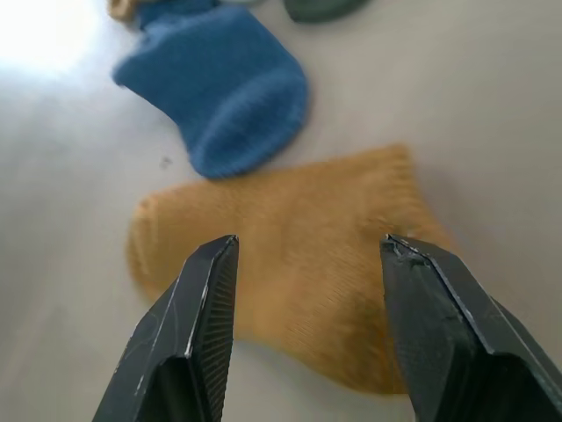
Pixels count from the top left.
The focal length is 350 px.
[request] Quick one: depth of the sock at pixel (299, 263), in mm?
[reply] It's roughly 130 mm from the lens.
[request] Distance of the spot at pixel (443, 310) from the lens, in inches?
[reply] 2.5 in, roughly.
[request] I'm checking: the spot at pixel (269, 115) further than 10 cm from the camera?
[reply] yes
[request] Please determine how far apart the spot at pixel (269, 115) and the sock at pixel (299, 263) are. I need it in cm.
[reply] Straight line: 7.9 cm.
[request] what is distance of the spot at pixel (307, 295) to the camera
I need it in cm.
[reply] Roughly 11.7 cm.
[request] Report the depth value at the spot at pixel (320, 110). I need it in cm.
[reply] I'd estimate 17.3 cm.
